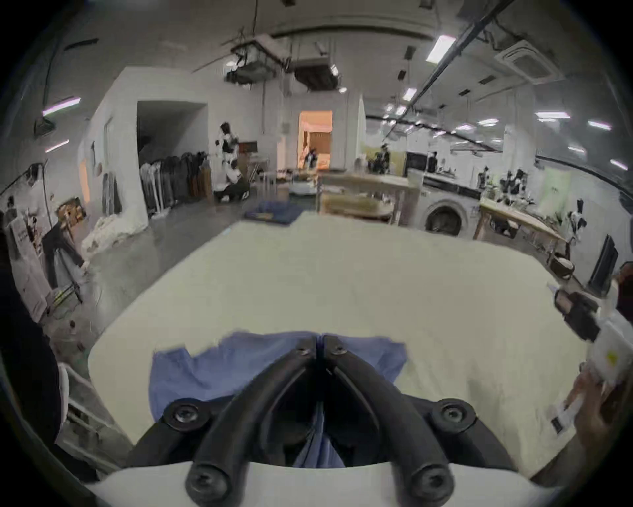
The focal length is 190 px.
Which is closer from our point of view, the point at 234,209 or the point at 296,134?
the point at 234,209

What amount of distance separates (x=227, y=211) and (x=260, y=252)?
2798mm

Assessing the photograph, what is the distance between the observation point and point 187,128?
11.053ft

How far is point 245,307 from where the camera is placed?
413 mm

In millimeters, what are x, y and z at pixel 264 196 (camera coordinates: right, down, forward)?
(-1097, -1206, 3754)

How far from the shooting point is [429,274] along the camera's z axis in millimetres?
568

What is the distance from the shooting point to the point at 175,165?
9.982 ft

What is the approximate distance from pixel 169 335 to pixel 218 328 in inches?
4.83

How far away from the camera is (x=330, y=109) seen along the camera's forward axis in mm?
4812

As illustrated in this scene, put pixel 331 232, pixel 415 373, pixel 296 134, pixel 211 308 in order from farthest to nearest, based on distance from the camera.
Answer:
pixel 296 134 > pixel 331 232 > pixel 211 308 > pixel 415 373

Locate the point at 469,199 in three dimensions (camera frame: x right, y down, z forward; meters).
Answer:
(1.238, -0.445, 1.156)

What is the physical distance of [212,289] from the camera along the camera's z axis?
451 mm

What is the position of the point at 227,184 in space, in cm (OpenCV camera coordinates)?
(-170.6, -132.8, 316.7)

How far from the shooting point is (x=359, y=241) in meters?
0.752

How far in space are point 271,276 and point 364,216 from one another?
1349mm

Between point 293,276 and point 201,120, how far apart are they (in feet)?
16.605

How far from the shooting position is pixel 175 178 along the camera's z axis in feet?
10.922

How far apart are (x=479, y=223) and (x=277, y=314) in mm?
1850

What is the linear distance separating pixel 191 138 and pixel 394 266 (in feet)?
17.768

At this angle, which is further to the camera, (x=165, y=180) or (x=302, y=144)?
(x=302, y=144)

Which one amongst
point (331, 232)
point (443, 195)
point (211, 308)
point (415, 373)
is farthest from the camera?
point (443, 195)

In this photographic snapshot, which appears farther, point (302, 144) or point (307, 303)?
point (302, 144)

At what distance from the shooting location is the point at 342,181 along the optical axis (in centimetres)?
149.1
